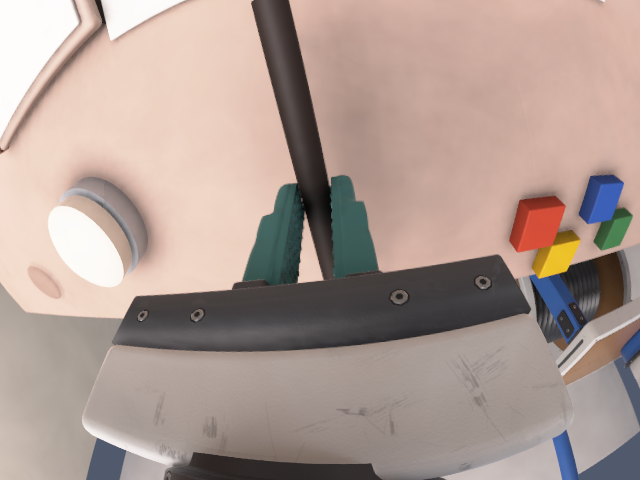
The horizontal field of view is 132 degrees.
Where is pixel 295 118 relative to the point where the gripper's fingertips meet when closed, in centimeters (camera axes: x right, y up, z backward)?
(-0.9, 2.8, 3.8)

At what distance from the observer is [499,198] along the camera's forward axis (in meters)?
0.21

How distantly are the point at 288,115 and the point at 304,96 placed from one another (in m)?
0.01

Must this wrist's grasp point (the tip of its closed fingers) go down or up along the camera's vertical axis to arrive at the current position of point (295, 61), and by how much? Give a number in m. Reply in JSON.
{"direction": "up", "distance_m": 0.050}

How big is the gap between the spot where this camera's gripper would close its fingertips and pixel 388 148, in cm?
7.5

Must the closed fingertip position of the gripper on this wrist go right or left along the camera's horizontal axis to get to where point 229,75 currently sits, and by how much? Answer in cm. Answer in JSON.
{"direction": "left", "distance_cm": 5.9}

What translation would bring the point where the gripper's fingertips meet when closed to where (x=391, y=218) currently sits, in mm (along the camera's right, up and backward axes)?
(61, -7, -75)

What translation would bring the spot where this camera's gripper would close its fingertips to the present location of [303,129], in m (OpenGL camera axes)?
(-0.006, 0.024, 0.034)

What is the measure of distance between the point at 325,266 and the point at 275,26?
0.13 metres

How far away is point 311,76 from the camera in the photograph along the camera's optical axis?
0.516 feet

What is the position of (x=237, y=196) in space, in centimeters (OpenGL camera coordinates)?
(-6.6, 3.5, -21.4)

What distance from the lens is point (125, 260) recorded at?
0.687ft

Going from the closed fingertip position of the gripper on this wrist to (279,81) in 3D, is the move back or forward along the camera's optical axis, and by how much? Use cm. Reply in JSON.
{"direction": "back", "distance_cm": 4.8}

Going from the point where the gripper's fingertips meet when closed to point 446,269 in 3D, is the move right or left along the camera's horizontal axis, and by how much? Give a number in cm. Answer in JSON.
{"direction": "right", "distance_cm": 3.2}

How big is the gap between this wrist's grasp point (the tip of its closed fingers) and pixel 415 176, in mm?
93

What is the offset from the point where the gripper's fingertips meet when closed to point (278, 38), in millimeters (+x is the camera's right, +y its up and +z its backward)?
(-15, 57, 60)

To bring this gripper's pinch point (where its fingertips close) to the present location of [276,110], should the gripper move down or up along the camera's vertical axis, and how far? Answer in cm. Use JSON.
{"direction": "up", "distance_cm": 6.3}

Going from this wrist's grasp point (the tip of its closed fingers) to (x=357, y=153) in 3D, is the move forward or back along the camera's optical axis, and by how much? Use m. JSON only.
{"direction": "forward", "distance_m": 0.040}

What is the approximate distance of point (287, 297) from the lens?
66mm
